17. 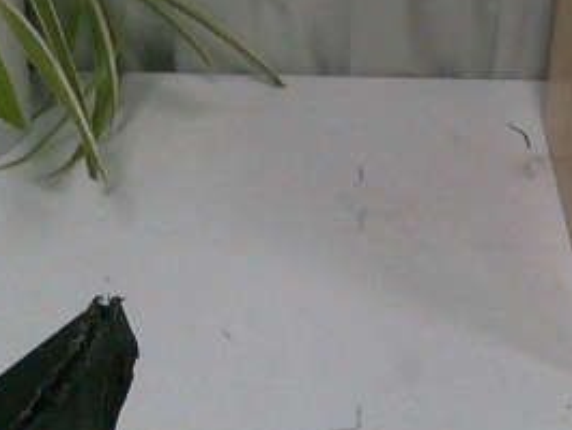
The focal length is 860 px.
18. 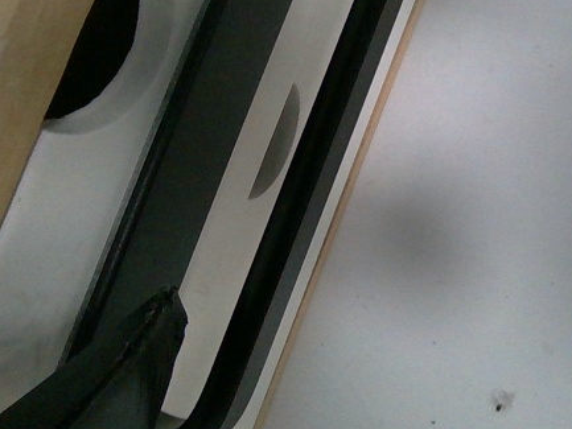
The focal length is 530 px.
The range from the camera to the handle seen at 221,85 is 0.117 meters.
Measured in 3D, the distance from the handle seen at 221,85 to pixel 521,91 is 0.194 meters.
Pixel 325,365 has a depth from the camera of 0.275 meters.
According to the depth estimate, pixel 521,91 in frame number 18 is 0.254 meters from the camera.
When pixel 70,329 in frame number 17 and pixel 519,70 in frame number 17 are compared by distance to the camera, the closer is pixel 70,329 in frame number 17.
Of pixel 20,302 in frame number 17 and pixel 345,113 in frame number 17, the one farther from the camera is pixel 345,113 in frame number 17.
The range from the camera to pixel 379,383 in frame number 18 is 0.265 meters.
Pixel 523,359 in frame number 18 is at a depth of 0.244 meters.
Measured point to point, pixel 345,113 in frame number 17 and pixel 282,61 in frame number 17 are 0.078 meters apart.
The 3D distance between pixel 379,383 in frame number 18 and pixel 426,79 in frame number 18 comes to 0.159 meters.
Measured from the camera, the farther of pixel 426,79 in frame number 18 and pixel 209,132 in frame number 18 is pixel 426,79 in frame number 18.
